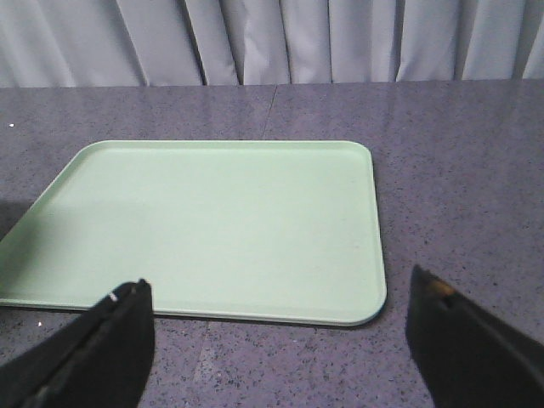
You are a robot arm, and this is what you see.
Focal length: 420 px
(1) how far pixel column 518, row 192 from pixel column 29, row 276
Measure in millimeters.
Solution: about 497 millimeters
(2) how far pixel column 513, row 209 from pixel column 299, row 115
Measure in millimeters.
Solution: about 309 millimeters
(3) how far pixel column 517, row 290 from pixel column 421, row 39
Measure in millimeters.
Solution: about 425 millimeters
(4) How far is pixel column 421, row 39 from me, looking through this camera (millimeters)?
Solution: about 636 millimeters
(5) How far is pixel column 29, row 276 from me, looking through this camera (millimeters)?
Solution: about 400 millimeters
